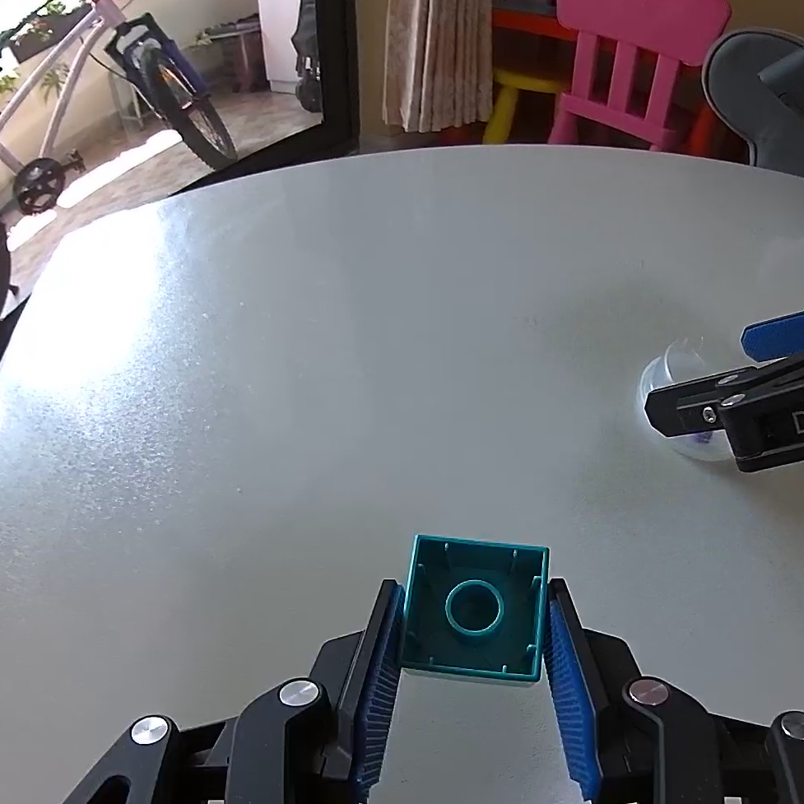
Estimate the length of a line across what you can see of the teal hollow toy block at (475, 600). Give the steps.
Physical size ≈ 3.1 cm
Edge pixels: (468, 675), (481, 542)
Apparent size = √((481 − 468)² + (675 − 542)²) = 134 px
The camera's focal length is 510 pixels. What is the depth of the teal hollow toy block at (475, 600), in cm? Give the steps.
Depth = focal length × physical size ÷ apparent size = 510 × 3.1 ÷ 134 = 11.8 cm
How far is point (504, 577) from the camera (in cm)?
11.6
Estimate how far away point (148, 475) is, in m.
0.194
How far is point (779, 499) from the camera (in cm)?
20.5
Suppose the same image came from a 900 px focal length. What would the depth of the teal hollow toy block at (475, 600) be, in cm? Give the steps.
Depth = focal length × physical size ÷ apparent size = 900 × 3.1 ÷ 134 = 20.8 cm
